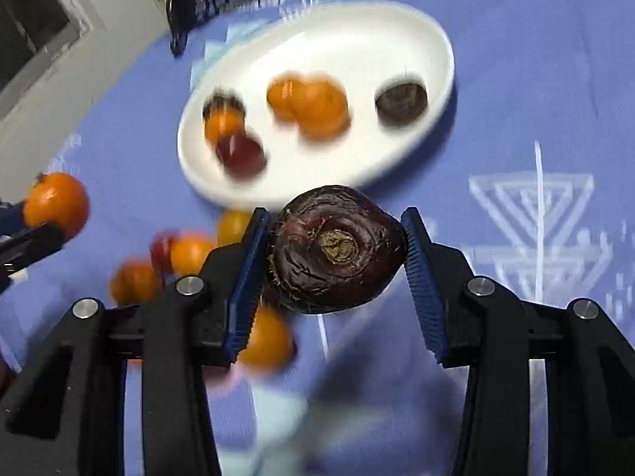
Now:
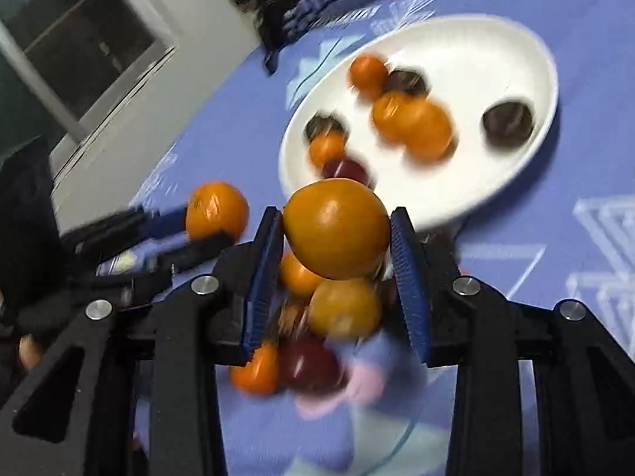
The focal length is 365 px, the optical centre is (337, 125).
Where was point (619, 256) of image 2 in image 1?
[517, 232]
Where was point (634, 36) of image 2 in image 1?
[539, 29]
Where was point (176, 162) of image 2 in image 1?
[79, 145]
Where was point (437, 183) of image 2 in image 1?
[329, 160]
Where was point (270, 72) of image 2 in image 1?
[176, 54]
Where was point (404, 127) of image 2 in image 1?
[299, 106]
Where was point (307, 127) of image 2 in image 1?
[205, 107]
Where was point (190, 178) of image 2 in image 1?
[90, 161]
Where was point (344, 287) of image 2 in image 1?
hidden
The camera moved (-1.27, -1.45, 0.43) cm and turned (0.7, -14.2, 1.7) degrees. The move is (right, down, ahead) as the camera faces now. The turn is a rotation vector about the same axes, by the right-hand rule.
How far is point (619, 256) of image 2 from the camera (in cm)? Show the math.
Match in image 1: (517, 232)
Lens distortion: too large to triangulate
Estimated depth ≈ 15.7 cm
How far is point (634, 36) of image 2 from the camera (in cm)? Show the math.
Match in image 1: (539, 29)
Lens distortion: too large to triangulate
Estimated depth ≈ 25.5 cm
